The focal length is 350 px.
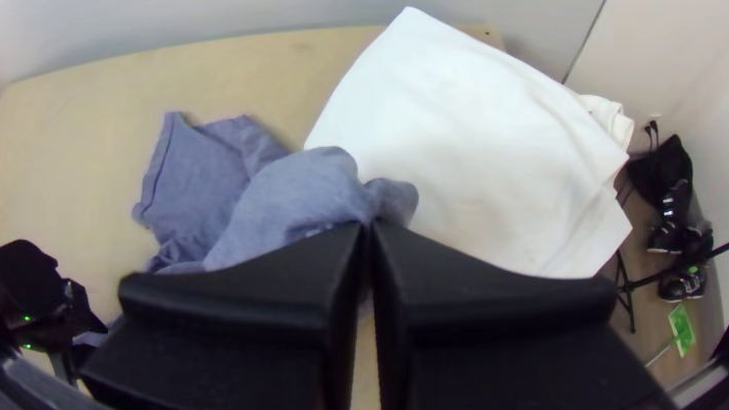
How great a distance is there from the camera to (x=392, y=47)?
33.5 centimetres

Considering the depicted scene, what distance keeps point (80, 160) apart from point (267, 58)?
1.187 ft

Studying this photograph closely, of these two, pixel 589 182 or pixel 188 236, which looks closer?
pixel 589 182

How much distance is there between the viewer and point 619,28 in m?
0.56

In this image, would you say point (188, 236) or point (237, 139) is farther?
point (237, 139)

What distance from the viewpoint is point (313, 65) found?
1.542 ft

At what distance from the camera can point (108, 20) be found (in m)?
0.47

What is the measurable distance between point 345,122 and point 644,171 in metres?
1.51

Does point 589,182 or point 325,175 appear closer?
point 325,175

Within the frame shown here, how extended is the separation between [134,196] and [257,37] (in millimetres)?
315

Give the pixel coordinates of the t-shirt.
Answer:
(288,204)

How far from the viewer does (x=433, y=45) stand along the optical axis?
0.31 metres

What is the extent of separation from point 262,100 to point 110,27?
41.3cm

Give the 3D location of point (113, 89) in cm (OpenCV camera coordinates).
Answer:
(-44.9, -18.0, 48.0)

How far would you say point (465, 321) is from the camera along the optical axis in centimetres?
3.9

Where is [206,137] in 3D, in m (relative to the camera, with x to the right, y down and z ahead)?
(-0.209, -0.082, 0.422)

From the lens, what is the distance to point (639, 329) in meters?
1.06

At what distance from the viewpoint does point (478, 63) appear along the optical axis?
0.29 metres
